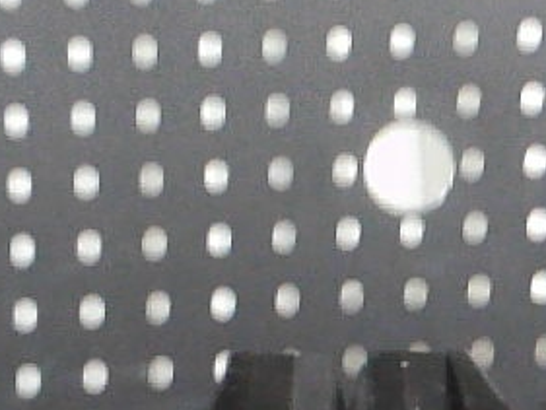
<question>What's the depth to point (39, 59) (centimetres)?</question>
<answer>23.6 centimetres, roughly.</answer>
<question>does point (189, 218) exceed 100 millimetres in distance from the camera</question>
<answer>Yes.</answer>
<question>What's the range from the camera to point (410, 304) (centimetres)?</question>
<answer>The camera is 23.1 centimetres from point (410, 304).</answer>
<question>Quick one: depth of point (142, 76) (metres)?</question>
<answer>Approximately 0.235 metres.</answer>
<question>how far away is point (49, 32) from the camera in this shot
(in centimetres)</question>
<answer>Close to 23.6 centimetres.</answer>
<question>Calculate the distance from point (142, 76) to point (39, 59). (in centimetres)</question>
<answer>Best guess: 2.5 centimetres.</answer>
